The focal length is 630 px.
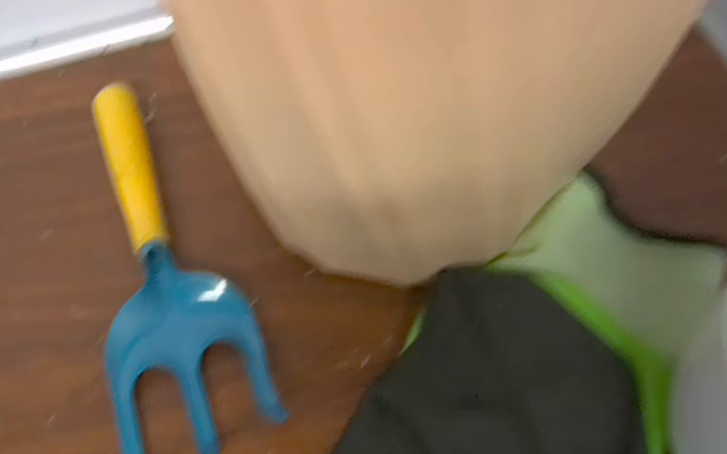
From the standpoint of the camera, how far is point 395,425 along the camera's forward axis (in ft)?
0.84

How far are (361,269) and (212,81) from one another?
0.353 ft

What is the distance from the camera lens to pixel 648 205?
0.34 meters

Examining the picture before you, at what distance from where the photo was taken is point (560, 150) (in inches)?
8.59

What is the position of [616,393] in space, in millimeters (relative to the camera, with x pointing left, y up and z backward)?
(-87, -57, -274)

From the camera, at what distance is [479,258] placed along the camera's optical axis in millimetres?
281

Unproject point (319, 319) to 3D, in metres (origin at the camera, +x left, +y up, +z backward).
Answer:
(0.022, -0.039, -0.297)

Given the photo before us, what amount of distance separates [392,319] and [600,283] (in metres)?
0.08

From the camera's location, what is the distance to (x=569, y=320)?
0.28 meters

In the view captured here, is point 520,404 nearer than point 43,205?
Yes

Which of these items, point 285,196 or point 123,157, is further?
point 123,157

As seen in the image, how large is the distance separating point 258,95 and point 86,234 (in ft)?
0.59

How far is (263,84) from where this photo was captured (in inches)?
7.22

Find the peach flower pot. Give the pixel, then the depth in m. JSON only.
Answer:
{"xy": [421, 93], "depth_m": 0.178}

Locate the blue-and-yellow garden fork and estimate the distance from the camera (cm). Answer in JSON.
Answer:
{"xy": [170, 334], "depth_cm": 27.8}

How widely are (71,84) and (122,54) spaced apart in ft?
0.13

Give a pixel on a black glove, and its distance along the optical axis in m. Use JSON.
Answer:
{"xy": [471, 430], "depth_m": 0.256}

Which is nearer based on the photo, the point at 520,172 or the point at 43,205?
the point at 520,172

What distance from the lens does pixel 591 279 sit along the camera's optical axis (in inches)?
11.80

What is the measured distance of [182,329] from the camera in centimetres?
28.0
